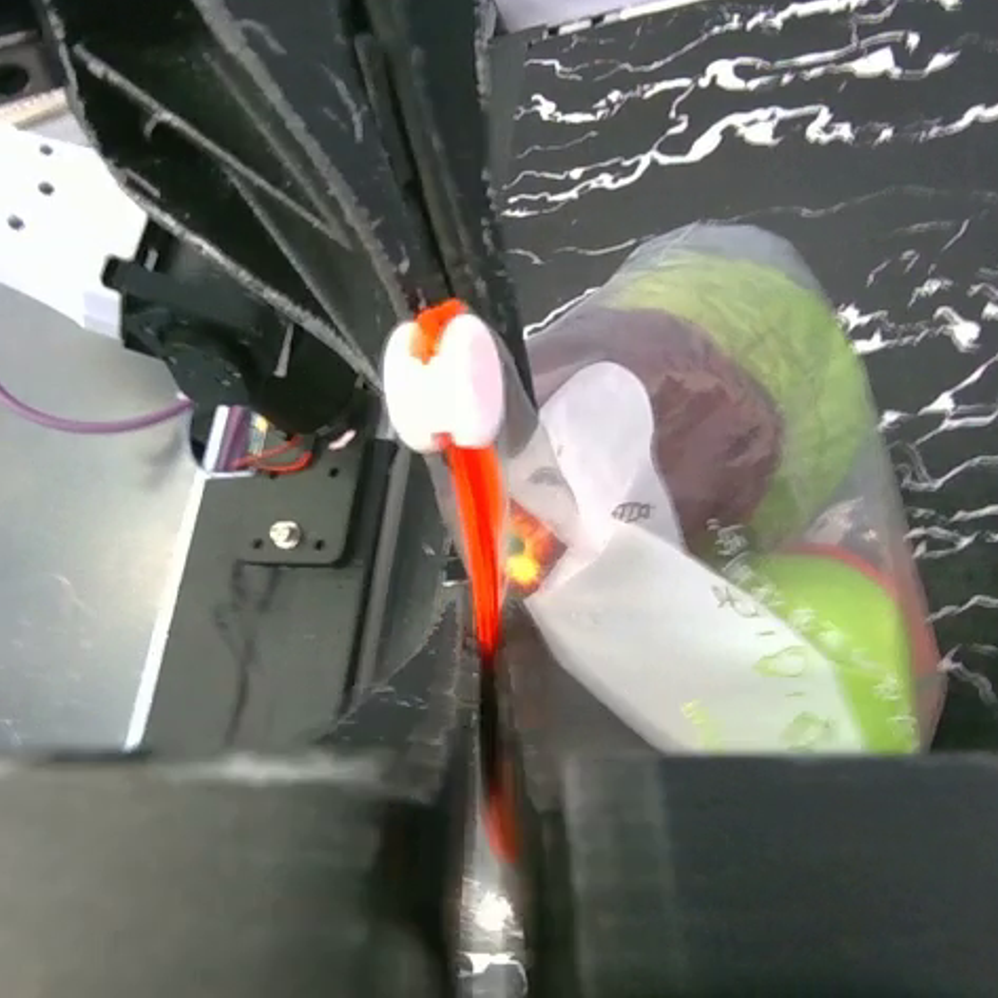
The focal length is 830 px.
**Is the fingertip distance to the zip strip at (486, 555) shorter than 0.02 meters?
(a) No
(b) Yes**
(a) No

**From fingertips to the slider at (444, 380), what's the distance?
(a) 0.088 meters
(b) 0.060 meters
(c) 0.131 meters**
(b) 0.060 meters

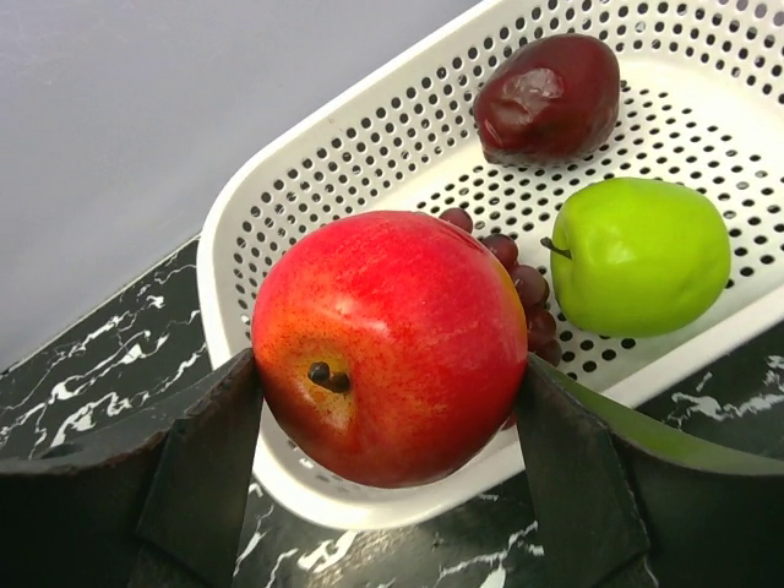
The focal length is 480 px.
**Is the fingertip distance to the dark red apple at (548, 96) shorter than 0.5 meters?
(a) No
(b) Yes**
(b) Yes

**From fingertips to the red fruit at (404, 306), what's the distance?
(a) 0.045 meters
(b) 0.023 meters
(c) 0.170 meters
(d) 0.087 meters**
(a) 0.045 meters

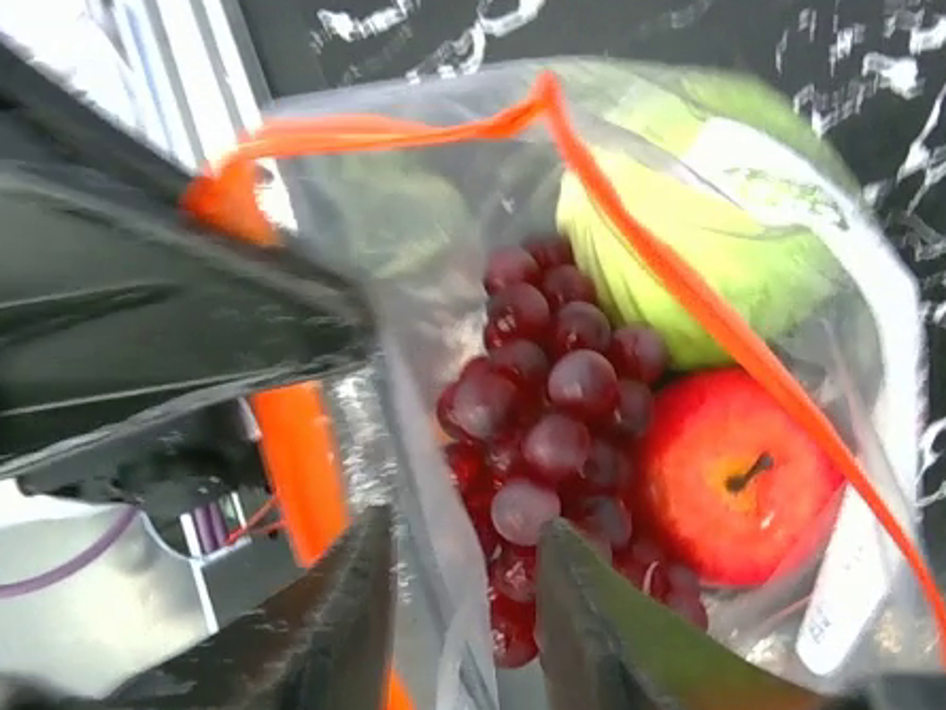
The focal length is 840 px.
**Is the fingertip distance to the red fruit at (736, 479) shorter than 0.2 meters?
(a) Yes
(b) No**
(a) Yes

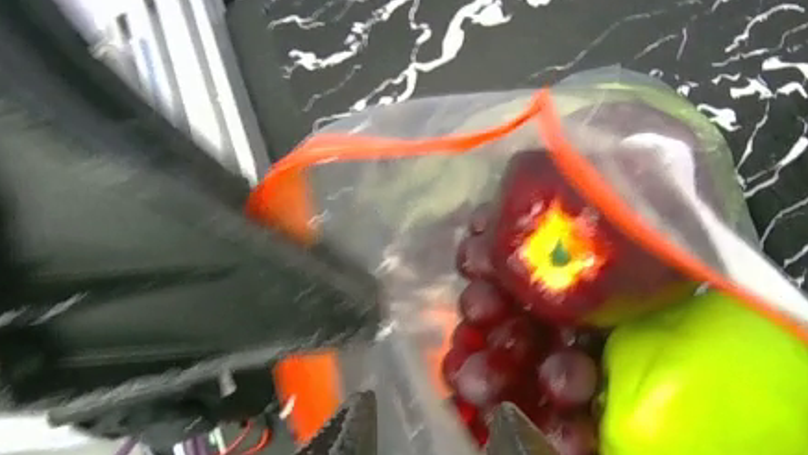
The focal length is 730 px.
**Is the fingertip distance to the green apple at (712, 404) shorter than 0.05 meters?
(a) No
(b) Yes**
(a) No

